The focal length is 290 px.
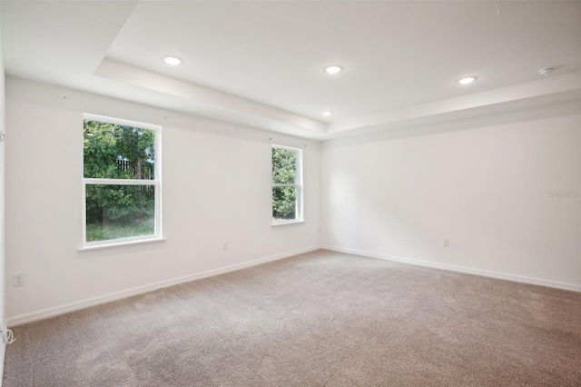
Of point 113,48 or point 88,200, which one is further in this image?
point 88,200

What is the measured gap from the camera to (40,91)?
286 centimetres

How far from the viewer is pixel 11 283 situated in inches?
106

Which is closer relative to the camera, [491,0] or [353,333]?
[491,0]

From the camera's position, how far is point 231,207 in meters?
4.50

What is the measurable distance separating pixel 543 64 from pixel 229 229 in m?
4.21

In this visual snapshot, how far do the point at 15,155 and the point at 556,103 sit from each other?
5956 mm

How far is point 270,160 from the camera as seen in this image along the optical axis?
5129 mm

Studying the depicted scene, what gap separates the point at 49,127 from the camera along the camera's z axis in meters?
2.90

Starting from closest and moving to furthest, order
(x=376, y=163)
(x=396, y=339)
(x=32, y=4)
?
1. (x=32, y=4)
2. (x=396, y=339)
3. (x=376, y=163)

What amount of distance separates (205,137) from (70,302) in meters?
2.47

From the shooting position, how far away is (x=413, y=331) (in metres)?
2.52

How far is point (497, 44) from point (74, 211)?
432 centimetres

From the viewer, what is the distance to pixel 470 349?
222 centimetres

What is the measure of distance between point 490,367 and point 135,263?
3556 mm

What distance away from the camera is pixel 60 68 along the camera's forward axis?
257 cm

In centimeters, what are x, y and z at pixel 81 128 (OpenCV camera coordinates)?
(-222, -69, 309)

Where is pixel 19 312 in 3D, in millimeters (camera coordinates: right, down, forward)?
(-2517, 1109, 2715)

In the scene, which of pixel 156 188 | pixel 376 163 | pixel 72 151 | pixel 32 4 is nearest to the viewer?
pixel 32 4

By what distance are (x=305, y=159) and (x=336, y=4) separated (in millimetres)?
3947

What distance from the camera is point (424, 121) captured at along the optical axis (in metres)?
4.44

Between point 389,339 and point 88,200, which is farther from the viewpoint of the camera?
point 88,200

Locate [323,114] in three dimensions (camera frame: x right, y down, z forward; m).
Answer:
(0.54, -1.28, 4.73)
